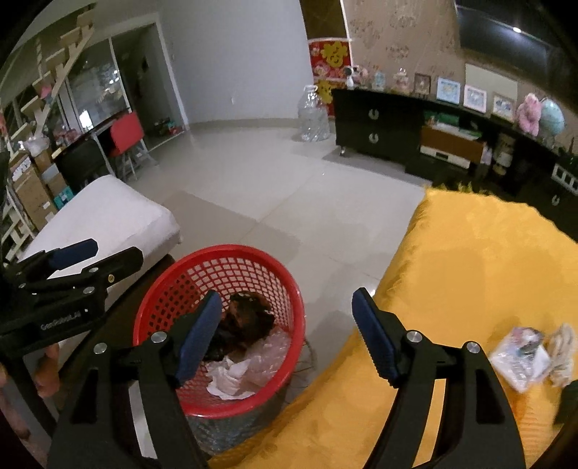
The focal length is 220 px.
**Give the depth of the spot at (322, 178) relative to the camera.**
approx. 114.1 cm

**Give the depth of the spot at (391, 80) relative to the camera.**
approx. 86.3 cm

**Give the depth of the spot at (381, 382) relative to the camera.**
approx. 14.9 cm

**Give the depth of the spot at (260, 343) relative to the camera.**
approx. 28.3 cm

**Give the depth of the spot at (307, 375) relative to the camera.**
approx. 30.5 cm

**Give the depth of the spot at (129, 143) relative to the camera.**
approx. 161.0 cm

